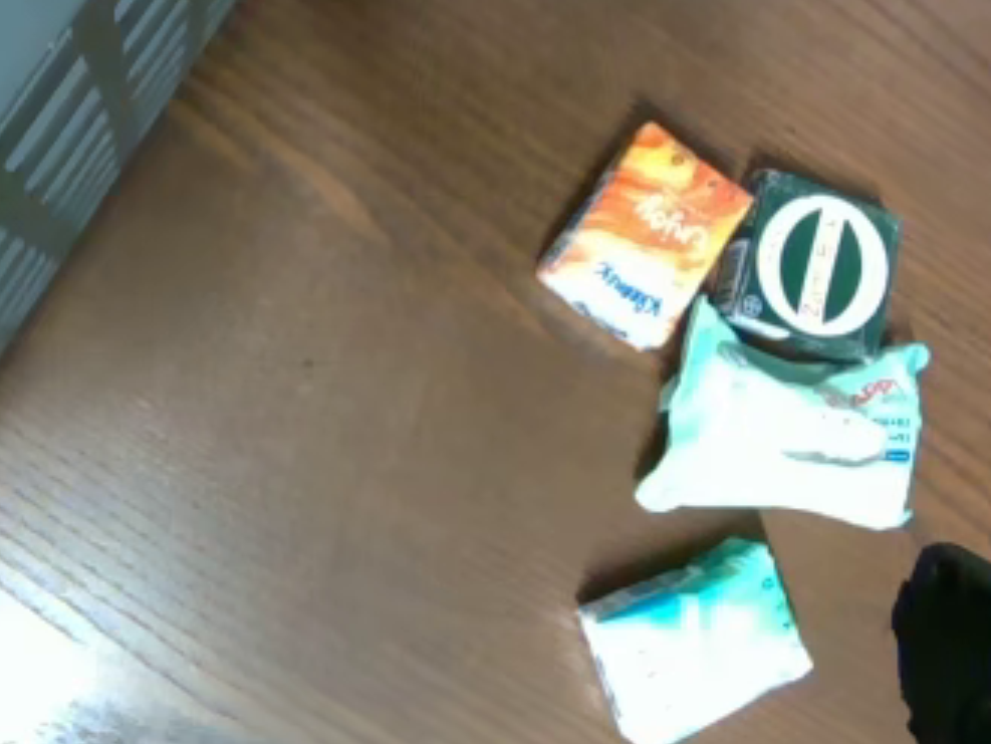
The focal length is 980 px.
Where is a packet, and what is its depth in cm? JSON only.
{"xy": [793, 432], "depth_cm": 36.5}
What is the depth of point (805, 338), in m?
0.383
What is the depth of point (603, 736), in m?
0.374
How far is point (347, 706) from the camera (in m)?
0.360
